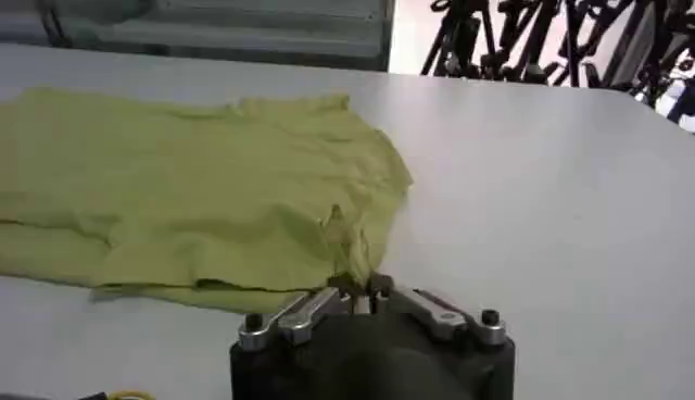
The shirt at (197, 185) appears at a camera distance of 0.320 metres.
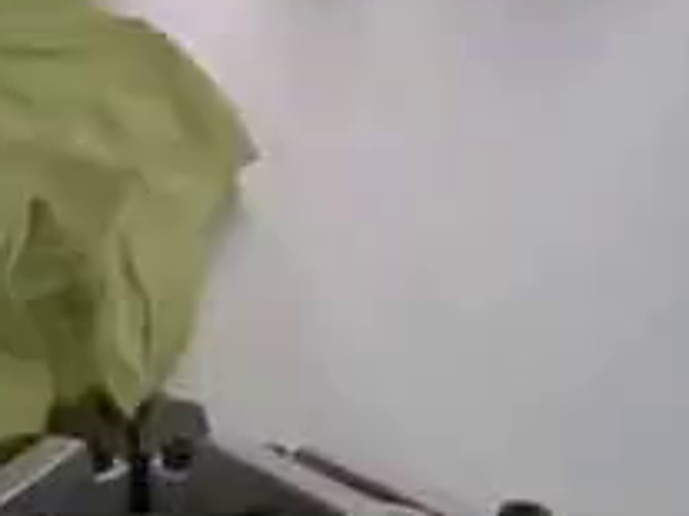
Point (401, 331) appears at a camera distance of 0.307 metres.
